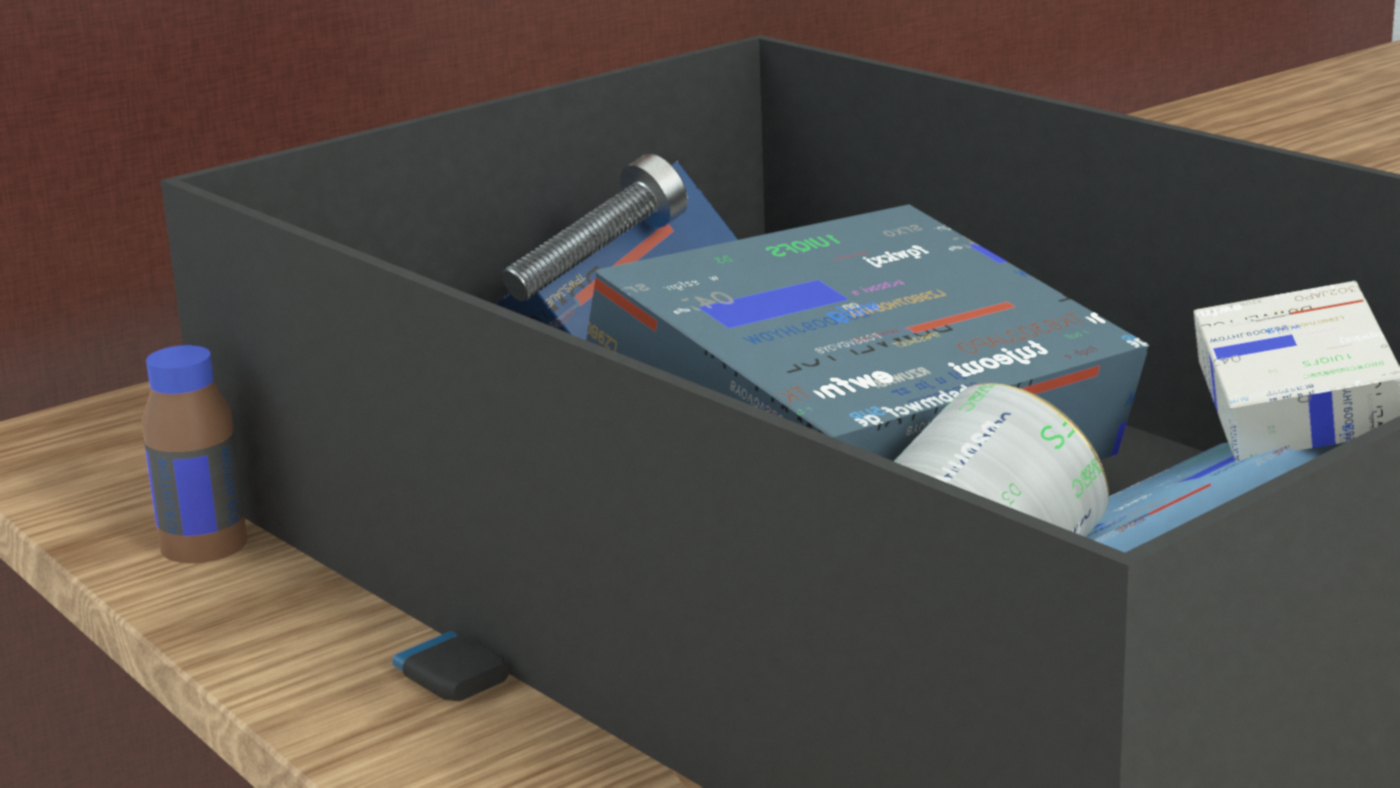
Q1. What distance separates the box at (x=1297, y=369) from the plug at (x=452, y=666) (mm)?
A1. 378mm

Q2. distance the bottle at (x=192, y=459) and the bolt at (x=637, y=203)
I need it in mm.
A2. 271mm

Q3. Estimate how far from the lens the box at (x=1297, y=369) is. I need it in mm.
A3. 920mm

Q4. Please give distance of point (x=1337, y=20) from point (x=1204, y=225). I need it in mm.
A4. 1043mm

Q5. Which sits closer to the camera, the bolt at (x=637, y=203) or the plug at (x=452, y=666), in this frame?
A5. the plug

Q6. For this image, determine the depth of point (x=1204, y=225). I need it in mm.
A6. 1106mm

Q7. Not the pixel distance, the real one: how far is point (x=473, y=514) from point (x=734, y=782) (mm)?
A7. 175mm

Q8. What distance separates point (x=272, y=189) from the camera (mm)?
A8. 1126mm

